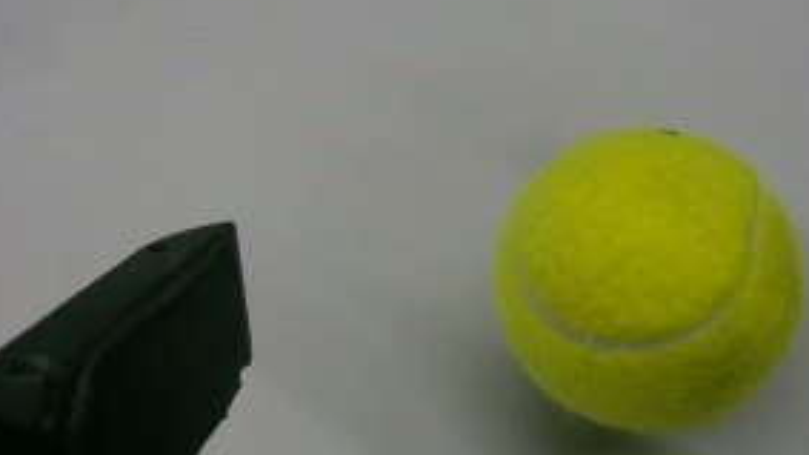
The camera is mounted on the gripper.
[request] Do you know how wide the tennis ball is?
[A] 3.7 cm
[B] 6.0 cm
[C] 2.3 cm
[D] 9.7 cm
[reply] [B]
